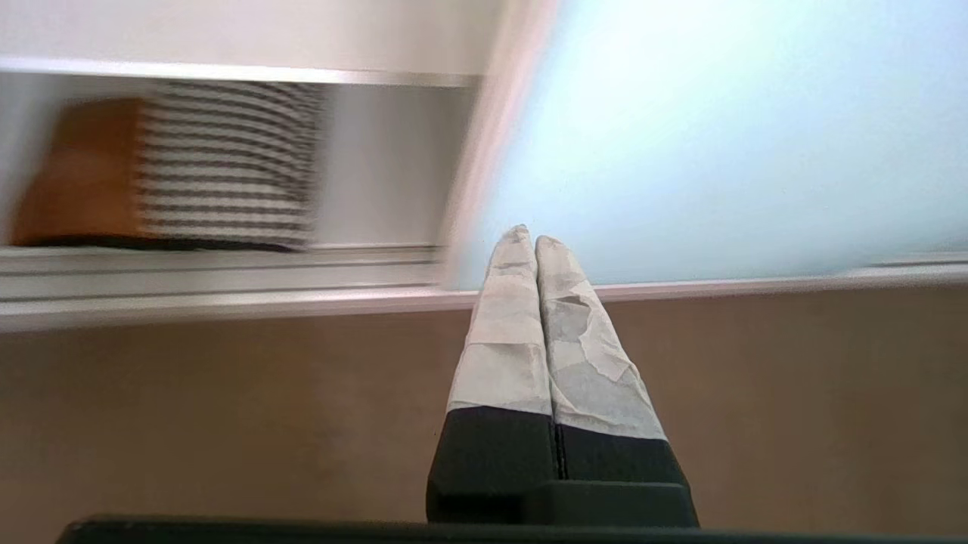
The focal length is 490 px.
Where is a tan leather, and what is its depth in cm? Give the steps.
Pixel: (79, 202)
Edges: (72, 105), (81, 237)
Span in the image = sqrt((81 - 72)^2 + (237 - 105)^2) = 132 px
Real span ≈ 19.7 cm
Depth = focal length * real span / span in the image = 490 * 19.7 / 132 = 73.1 cm
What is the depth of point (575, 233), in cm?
63.1
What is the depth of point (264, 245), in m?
0.745
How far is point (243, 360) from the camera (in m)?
0.852
